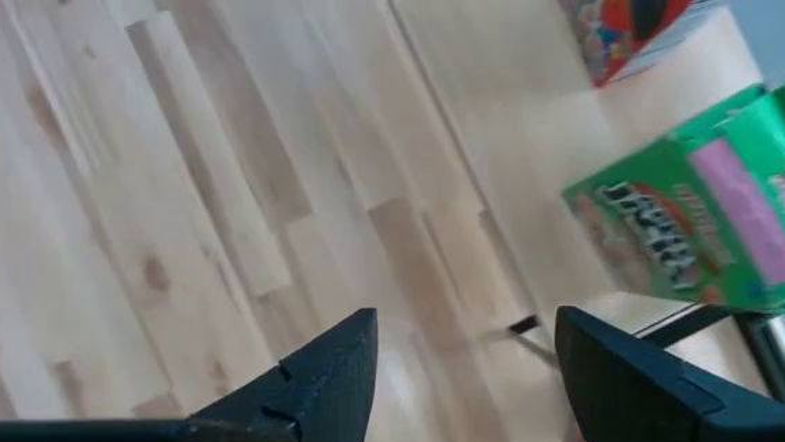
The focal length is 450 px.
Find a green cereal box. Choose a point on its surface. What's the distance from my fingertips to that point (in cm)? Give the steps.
Where the fingertips would meet: at (472, 324), depth ≈ 10.9 cm
Green cereal box: at (711, 218), depth ≈ 16.1 cm
Ahead = object depth - fingertip depth = 16.1 - 10.9 = 5.2 cm
Right of the fingertips ≈ 9.2 cm
Down from the fingertips ≈ -2.9 cm
Total distance = √(ahead² + right² + down²) = √(5.2² + 9.2² + (-2.9)²) = 11.0 cm
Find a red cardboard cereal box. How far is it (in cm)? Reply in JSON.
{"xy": [628, 29], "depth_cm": 22.6}
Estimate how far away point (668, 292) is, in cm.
21.6
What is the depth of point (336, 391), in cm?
7.4
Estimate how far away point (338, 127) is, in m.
0.415
